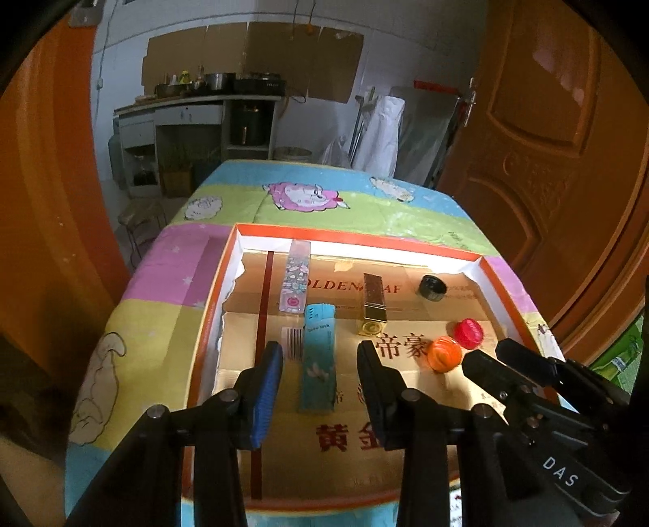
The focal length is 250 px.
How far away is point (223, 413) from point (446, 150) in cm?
128.7

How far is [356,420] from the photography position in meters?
0.147

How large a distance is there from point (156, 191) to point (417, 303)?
1.969 m

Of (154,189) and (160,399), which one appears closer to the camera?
(160,399)

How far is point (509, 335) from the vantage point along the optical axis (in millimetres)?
217

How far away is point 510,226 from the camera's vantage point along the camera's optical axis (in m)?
0.594

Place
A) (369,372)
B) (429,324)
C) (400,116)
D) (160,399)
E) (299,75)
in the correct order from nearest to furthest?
1. (369,372)
2. (160,399)
3. (429,324)
4. (400,116)
5. (299,75)

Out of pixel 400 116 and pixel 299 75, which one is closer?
pixel 400 116

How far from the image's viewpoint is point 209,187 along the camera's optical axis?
1.163 ft

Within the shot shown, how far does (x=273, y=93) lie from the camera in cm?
115.5

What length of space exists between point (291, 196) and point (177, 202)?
5.148 ft

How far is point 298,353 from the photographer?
17.3 centimetres

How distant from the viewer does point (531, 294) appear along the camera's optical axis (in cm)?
50.3

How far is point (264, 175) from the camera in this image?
414 mm

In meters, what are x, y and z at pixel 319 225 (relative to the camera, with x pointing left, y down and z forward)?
(0.002, -0.074, 0.315)

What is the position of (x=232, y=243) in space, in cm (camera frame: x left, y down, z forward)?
(8.2, -3.6, 21.8)

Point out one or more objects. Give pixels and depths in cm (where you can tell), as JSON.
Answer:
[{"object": "orange-rimmed shallow box", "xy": [211, 307], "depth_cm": 16.3}, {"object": "black cap", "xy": [432, 287], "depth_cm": 24.0}, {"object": "floral clear stick", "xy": [295, 276]}, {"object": "gold box", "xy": [373, 304], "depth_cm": 19.2}, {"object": "teal box", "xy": [319, 357], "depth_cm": 16.1}]

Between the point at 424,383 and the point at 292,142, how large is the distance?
6.701 ft
